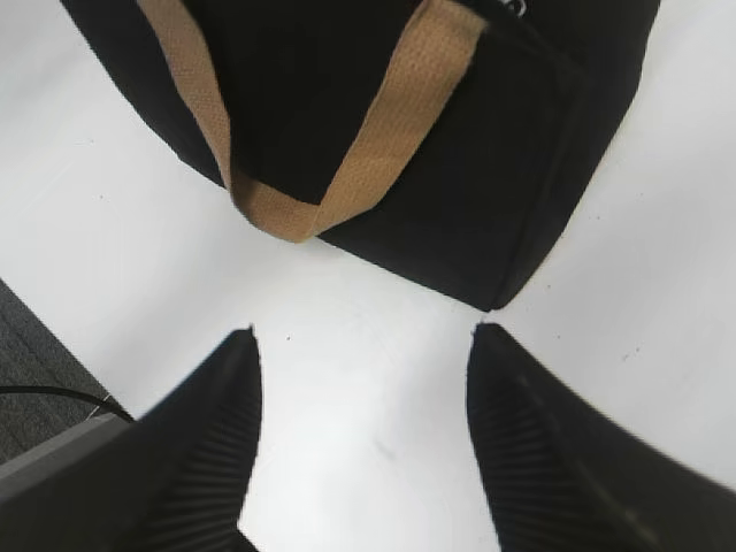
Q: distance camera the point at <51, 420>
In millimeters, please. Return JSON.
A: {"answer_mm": 1244}
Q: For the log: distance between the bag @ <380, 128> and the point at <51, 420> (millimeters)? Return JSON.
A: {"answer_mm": 1306}
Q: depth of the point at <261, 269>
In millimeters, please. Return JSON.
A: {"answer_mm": 366}
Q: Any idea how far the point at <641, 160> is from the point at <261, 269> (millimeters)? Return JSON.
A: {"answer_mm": 244}
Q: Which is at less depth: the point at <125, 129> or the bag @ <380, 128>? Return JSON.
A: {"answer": "bag @ <380, 128>"}
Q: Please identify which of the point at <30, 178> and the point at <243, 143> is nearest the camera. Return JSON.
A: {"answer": "point at <243, 143>"}
